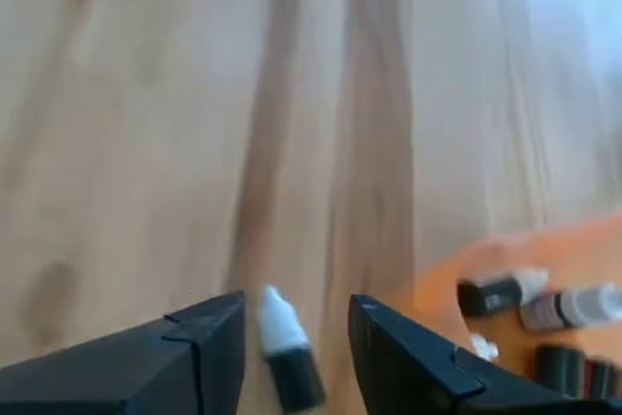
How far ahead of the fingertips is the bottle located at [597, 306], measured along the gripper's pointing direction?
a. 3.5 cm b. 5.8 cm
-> b. 5.8 cm
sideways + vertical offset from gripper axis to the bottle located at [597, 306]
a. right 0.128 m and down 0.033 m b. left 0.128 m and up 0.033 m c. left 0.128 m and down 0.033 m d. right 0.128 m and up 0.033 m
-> a. right 0.128 m and down 0.033 m
